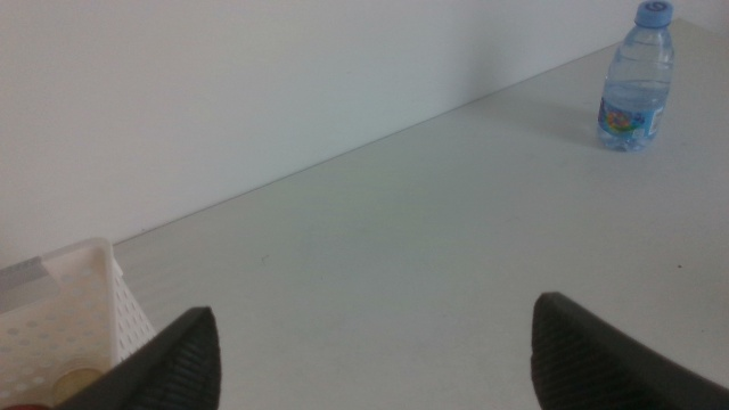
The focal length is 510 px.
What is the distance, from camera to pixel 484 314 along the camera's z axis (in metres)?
0.48

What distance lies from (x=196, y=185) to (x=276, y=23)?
0.22 meters

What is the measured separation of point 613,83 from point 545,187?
135 millimetres

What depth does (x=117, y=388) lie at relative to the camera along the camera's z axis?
81mm

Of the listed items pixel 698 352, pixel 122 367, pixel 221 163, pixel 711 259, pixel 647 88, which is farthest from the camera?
pixel 221 163

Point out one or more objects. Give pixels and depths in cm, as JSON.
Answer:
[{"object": "bottle", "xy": [637, 80], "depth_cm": 54.4}]

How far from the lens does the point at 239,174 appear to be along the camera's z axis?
641mm

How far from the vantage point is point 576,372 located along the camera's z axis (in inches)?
3.84

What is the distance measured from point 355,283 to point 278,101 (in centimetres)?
23.0

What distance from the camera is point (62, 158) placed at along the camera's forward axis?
54.1 cm

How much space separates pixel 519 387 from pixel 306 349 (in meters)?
0.19

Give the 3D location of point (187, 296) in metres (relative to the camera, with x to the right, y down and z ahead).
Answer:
(-0.196, 0.096, 0.553)

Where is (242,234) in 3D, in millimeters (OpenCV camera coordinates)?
(-151, 32, 609)

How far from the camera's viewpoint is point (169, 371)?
3.53 inches

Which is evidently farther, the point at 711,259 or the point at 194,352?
the point at 711,259

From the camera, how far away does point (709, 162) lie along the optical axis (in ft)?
1.85

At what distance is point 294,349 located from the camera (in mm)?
484

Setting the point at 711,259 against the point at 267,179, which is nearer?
the point at 711,259
